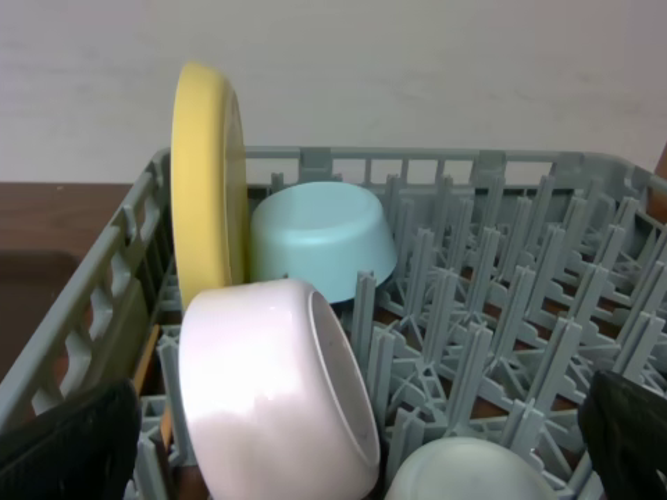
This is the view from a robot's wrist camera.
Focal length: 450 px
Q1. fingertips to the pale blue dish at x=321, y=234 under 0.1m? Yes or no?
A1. No

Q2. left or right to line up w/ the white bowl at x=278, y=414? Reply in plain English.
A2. The side of the gripper that the white bowl at x=278, y=414 is on is the left.

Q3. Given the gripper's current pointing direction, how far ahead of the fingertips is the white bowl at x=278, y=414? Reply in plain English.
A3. The remaining forward travel before the fingers are even with the white bowl at x=278, y=414 is 45mm.

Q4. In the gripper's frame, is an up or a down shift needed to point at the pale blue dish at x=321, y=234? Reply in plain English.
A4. For pointing at the pale blue dish at x=321, y=234, the required vertical shift in the tool frame is down.

